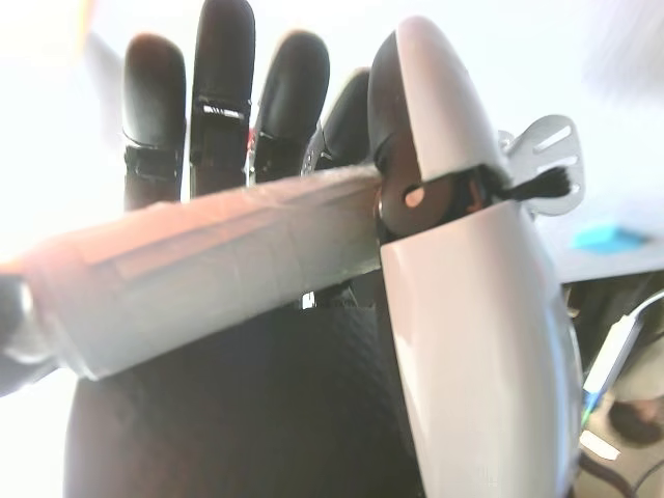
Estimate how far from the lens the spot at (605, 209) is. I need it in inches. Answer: 11.7 inches
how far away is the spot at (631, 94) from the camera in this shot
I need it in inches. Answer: 6.4 inches
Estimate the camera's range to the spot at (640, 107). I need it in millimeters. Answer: 169 millimeters
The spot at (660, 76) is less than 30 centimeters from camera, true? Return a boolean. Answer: True
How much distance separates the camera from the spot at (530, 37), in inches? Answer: 5.9 inches
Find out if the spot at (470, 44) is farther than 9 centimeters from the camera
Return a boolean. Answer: True
